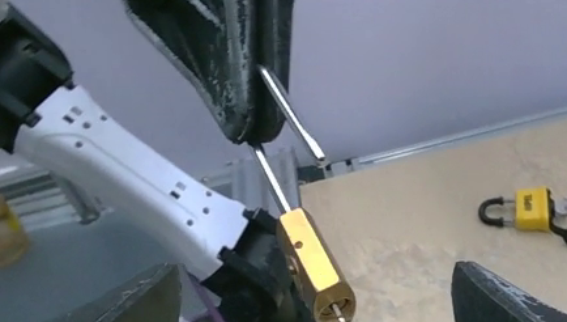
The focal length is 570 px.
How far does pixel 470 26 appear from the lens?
71.6 cm

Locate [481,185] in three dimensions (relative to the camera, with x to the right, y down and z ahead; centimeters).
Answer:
(24.3, 3.0, 67.9)

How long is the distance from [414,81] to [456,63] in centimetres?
6.0

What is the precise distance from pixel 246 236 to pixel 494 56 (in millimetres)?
443

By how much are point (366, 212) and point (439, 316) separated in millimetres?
174

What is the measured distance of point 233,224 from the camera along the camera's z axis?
0.50 m

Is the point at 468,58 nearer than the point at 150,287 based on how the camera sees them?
No

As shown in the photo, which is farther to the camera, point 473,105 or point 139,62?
point 473,105

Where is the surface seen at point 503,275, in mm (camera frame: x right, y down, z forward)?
(231, 120, 576)

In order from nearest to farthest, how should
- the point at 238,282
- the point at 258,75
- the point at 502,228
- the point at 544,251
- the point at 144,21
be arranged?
the point at 258,75 → the point at 144,21 → the point at 238,282 → the point at 544,251 → the point at 502,228

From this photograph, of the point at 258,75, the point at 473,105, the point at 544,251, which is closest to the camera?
the point at 258,75

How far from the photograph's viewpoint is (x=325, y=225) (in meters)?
0.70

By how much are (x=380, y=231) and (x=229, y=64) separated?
518mm

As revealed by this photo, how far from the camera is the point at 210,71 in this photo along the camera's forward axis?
0.631ft

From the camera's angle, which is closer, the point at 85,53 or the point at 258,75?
the point at 258,75

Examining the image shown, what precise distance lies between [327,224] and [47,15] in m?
0.41

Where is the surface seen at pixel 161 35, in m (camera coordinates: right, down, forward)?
(-0.043, -0.044, 0.207)

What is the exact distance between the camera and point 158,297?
5.09 inches

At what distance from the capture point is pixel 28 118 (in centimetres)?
45.6

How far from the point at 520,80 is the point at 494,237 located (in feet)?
0.88

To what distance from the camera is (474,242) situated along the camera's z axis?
617 mm

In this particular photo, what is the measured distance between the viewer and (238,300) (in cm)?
50.2

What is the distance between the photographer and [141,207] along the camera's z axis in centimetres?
49.0
